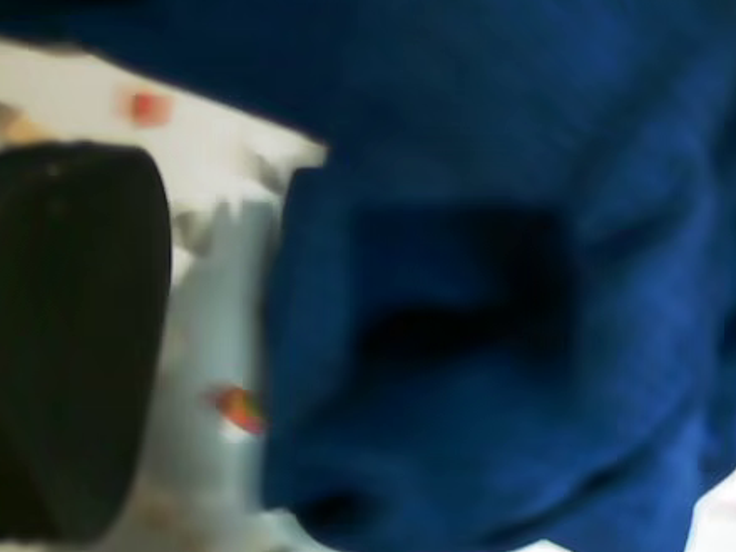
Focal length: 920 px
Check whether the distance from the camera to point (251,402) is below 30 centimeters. Yes.
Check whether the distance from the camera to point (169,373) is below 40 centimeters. Yes.
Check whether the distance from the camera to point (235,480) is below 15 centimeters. No.
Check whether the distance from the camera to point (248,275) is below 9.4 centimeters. No.
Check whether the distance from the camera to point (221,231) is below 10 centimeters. No.
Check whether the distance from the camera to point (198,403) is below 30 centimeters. Yes.
